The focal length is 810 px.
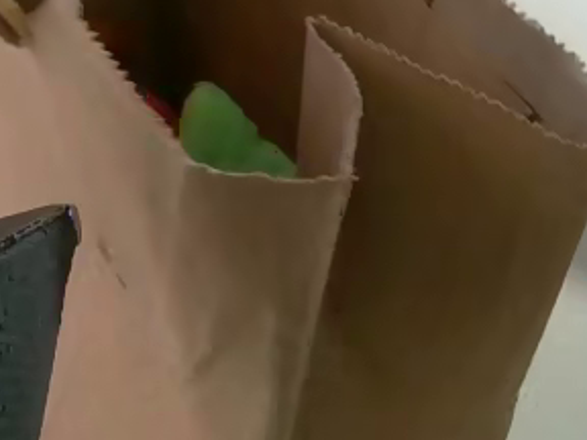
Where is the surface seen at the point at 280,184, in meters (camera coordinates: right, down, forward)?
(-0.002, -0.004, 0.094)

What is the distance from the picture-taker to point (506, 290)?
13.5 centimetres

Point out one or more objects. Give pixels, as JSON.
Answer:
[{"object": "lime green plush toy", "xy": [229, 133]}]

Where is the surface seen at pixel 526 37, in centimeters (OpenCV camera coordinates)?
(4.0, -3.1, 13.8)

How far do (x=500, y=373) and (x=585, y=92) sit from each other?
0.05 m

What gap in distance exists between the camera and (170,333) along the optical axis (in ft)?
0.39

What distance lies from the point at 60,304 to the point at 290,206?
0.03 m

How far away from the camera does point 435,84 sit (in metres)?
0.11

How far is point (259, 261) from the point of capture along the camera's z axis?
100 mm

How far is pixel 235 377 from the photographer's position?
113mm

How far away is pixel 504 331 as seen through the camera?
0.14 meters

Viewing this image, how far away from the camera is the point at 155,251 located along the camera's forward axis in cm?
11.3

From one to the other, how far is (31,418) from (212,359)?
0.112 feet

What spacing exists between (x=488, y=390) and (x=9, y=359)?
101mm

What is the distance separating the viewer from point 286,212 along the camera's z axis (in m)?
0.10
